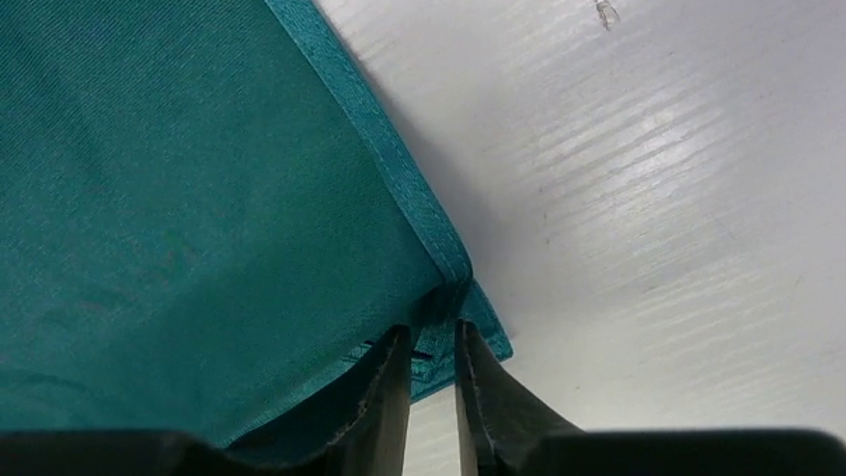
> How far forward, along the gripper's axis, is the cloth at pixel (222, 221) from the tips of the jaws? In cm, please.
2.2 centimeters
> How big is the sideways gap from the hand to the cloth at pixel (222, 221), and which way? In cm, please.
Left: 5.5 centimeters
